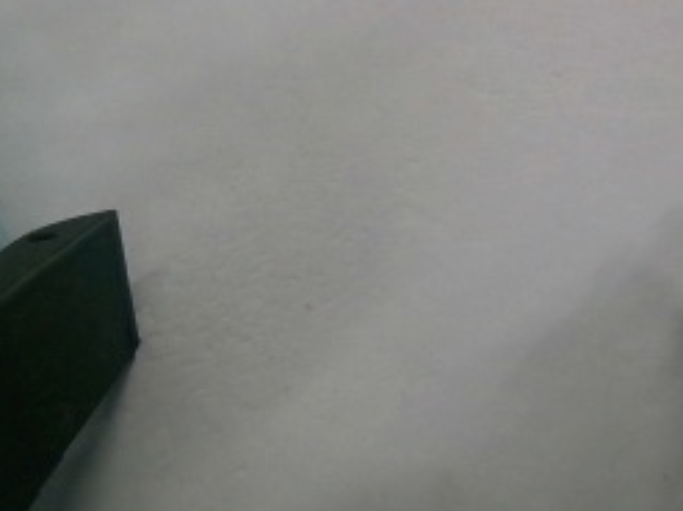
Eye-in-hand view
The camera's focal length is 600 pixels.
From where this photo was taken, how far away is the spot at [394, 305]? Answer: 9.9 cm.
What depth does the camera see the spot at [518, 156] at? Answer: Maybe 10.9 cm.
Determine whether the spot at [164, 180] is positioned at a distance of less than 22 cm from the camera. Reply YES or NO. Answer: YES
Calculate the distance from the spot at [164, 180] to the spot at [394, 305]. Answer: Looks like 4.7 cm.
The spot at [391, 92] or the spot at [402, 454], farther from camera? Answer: The spot at [391, 92] lies farther out.
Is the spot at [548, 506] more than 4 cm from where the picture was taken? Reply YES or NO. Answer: YES
